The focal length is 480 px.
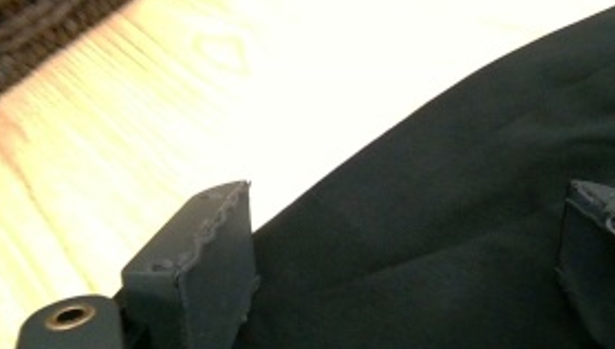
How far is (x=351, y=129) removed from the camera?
0.416 feet

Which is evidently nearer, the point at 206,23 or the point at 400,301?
the point at 400,301

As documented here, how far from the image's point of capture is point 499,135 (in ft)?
0.340

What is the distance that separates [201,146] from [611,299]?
0.102 meters

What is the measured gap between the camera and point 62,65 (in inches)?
5.97

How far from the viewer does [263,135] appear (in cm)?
13.0

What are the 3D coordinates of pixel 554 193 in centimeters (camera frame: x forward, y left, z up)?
(9.5, -5.2, -0.4)

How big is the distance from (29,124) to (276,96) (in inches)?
2.75

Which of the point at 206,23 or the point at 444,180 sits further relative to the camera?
the point at 206,23

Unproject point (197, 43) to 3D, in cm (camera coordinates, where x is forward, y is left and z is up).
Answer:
(14.8, 3.2, 3.9)

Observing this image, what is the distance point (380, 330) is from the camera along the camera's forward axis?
0.089m

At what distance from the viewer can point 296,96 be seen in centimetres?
13.4

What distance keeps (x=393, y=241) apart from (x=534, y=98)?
0.050 m

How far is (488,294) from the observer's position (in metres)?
0.088

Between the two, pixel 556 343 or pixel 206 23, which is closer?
pixel 556 343

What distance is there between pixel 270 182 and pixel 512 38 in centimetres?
7.9

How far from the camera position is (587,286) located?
0.253 ft

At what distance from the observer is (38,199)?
0.133 m

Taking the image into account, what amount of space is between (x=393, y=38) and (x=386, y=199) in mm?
58

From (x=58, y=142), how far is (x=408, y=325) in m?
0.108

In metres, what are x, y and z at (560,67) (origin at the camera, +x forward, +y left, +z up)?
(0.111, -0.062, 0.026)
